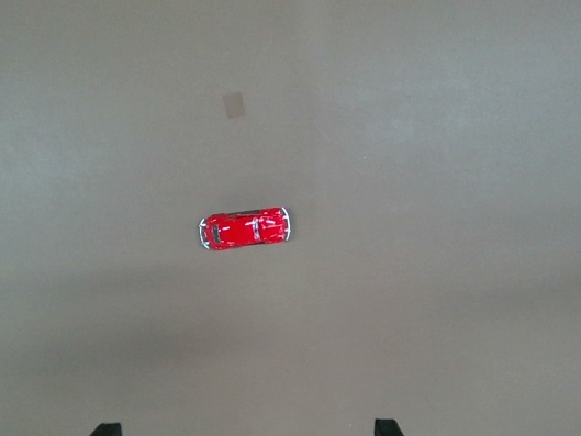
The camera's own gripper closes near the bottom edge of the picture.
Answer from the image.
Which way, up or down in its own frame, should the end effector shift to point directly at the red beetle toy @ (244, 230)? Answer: Up
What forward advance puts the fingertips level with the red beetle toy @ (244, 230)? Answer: 15.1 in
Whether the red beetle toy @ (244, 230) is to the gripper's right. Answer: No
